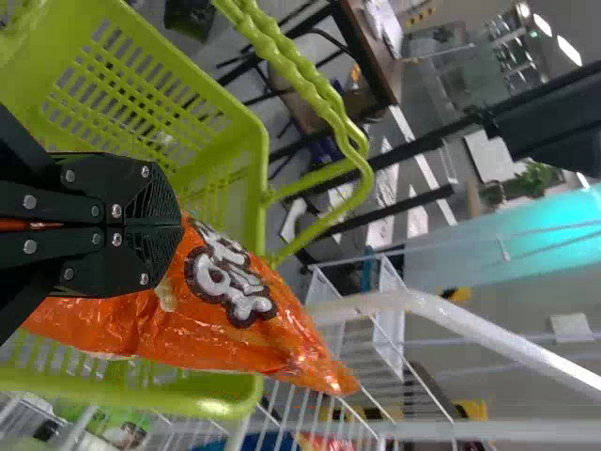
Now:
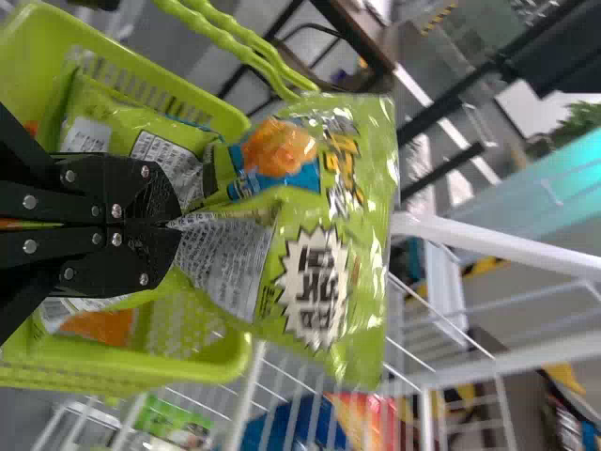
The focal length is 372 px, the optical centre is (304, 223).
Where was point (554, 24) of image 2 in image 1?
[540, 97]
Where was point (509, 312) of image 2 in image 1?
[443, 348]
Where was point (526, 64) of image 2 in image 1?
[508, 125]
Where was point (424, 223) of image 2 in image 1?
[439, 307]
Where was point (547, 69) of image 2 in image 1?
[525, 135]
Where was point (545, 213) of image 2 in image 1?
[492, 264]
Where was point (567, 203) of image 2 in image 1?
[514, 260]
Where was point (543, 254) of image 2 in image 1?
[534, 355]
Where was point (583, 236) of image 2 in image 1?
[521, 292]
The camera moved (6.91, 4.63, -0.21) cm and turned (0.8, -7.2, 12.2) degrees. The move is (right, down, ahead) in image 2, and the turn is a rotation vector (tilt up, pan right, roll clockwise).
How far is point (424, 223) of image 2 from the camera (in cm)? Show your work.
Same point in image 1: (439, 307)
Lens distortion: small
Corrected for the turn = (439, 307) rotated by (-0.8, 7.2, -12.2) degrees = (512, 280)
Shift in x = 512 − 424 = 88 px
Pixels from centre = 512 − 304 = 208 px
Depth = (focal length × move right − pixels from centre × move ahead) ÷ shift = (372 × 6.91 − 208 × (-0.21)) ÷ 88 = (2570.52 − (-43.68)) ÷ 88 = 2614.2 ÷ 88 = 29.7 cm
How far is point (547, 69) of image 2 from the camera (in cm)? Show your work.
Same point in image 1: (525, 135)
Lens distortion: small
Corrected for the turn = (525, 135) rotated by (-0.8, 7.2, -12.2) degrees = (566, 80)
Shift in x = 566 − 547 = 19 px
Pixels from centre = 566 − 304 = 262 px
Depth = (focal length × move right − pixels from centre × move ahead) ÷ shift = (372 × 6.91 − 262 × (-0.21)) ÷ 19 = (2570.52 − (-55.02)) ÷ 19 = 2625.54 ÷ 19 = 138.2 cm
